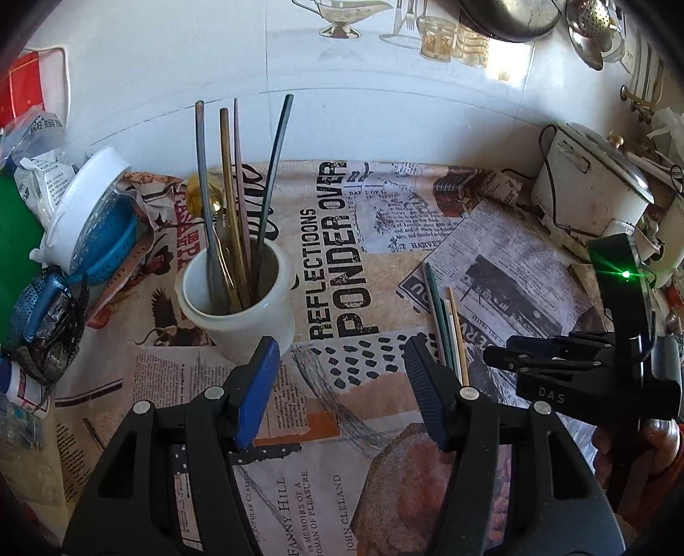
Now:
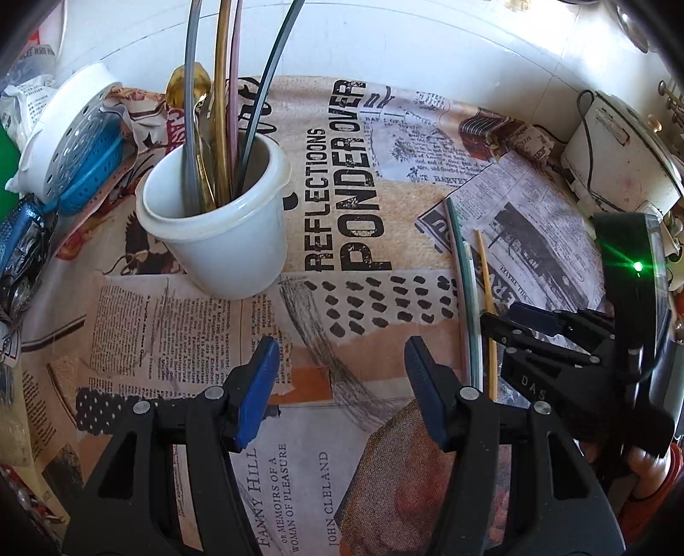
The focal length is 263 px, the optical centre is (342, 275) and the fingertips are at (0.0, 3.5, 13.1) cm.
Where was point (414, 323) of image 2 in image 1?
[400, 372]
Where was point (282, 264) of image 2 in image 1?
[292, 336]
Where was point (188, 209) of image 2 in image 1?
[216, 304]
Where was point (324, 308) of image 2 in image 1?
[328, 367]
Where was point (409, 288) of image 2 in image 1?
[394, 345]
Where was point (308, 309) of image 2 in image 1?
[315, 369]
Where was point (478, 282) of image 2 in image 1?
[454, 331]
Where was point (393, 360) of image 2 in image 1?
[385, 402]
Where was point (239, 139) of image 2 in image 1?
[252, 244]
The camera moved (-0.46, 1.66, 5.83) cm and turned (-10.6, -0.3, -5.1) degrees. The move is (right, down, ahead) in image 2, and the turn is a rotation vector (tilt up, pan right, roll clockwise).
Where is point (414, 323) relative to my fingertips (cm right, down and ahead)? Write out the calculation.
Match in image 1: (400, 372)
Lens distortion: small
Without the rotation = (400, 372) rotated by (10.6, 0.3, 5.1) degrees = (392, 324)
Parallax in x = 392 - 414 = -22 px
Pixels from centre = 392 - 342 = 50 px
Depth = (focal length · move right - pixels from centre · move ahead) / parallax = (263 · (-0.46) - 50 · 5.83) / (-22) = (-120.98 - 291.5) / (-22) = -412.48 / (-22) = 18.7 cm
Right of the camera ≈ 5.4 cm
Down from the camera ≈ 3.5 cm
From the fingertips = (right, down, depth) - fingertips = (5.4, 3.5, 18.7) - (0.0, 3.5, 13.1) = (5.4, 0.0, 5.6) cm
Would closing now pinch that exact spot? no
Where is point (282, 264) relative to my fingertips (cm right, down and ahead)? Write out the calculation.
Match in image 1: (292, 336)
Lens distortion: too large to triangulate
Depth by eye ≈ 19.6 cm
Right of the camera = (x - centre x) · depth / focal length = (282 - 342) · 19.6 / 263 = -4.5 cm
Down from the camera = (y - centre y) · depth / focal length = (264 - 275) · 19.6 / 263 = -0.8 cm
From the fingertips = (right, down, depth) - fingertips = (-4.5, -0.8, 19.6) - (0.0, 3.5, 13.1) = (-4.5, -4.3, 6.5) cm
Would closing now pinch that exact spot? no
